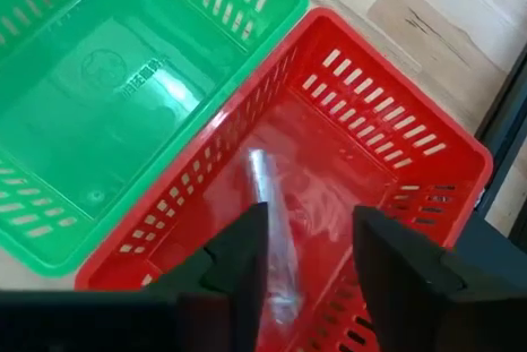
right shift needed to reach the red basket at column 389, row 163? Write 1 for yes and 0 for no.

1

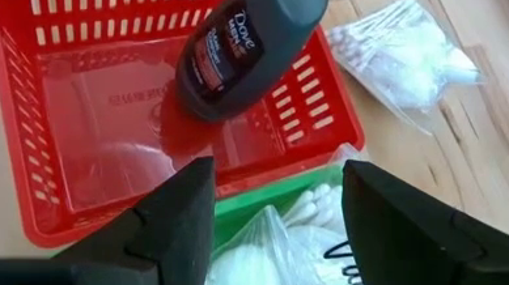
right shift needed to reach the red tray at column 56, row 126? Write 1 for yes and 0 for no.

0

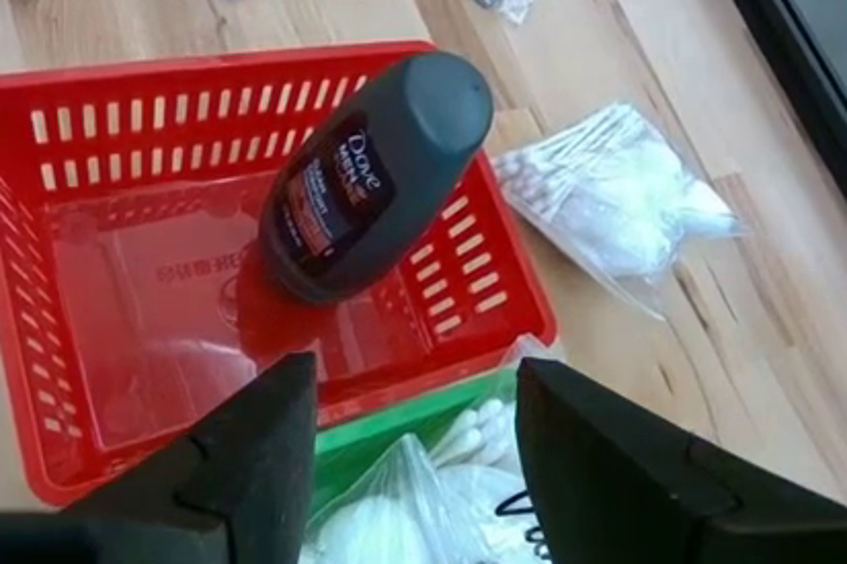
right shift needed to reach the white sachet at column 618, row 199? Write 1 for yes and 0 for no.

1

